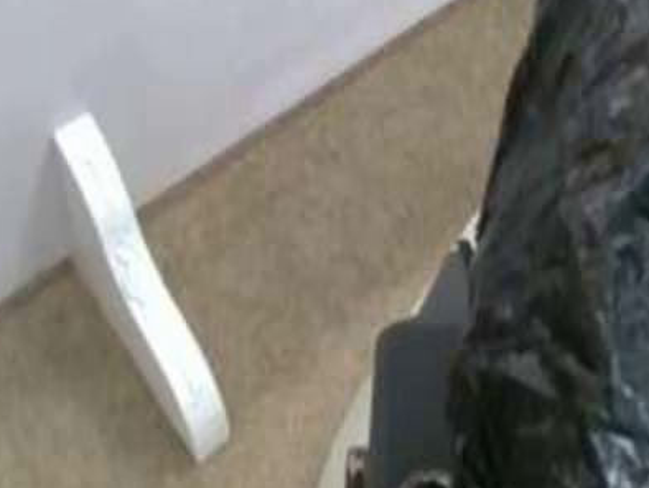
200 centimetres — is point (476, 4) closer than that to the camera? Yes.
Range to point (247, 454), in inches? Looks like 19.8 inches.
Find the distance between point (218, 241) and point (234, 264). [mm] Looks like 19 millimetres.
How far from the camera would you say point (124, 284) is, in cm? 48.6 centimetres, roughly.
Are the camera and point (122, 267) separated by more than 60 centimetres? No.
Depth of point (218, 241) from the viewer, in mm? Depth: 576 millimetres.
